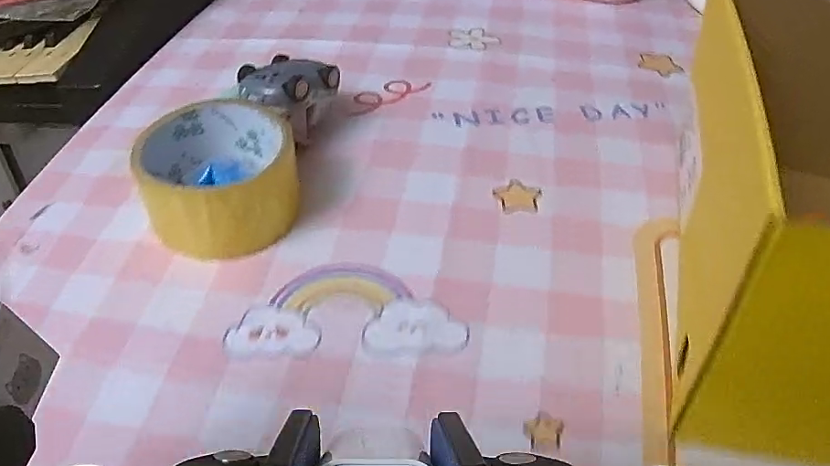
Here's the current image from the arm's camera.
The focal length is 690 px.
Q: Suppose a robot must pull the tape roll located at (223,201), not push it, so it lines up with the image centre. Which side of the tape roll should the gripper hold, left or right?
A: right
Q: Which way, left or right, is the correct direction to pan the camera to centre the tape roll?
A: left
